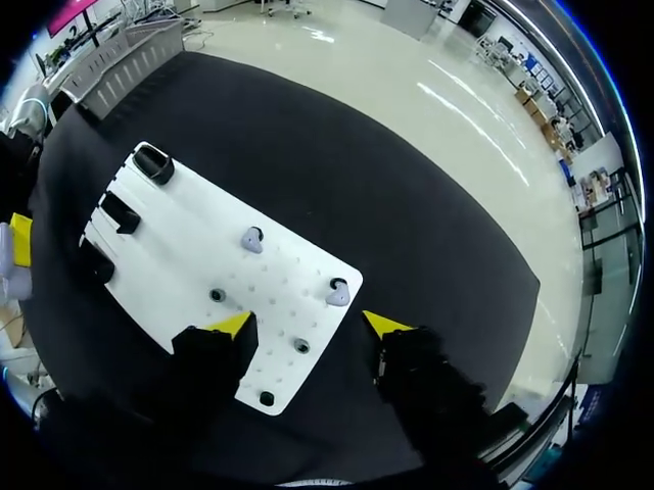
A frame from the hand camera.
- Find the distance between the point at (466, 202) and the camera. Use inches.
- approximately 9.4 inches
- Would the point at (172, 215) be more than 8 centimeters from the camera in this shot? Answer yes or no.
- yes
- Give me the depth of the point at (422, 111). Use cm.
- approximately 25.2 centimeters
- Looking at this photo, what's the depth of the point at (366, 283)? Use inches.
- approximately 7.5 inches
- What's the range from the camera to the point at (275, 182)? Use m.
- approximately 0.201 meters
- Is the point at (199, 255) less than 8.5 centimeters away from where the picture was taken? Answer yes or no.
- no
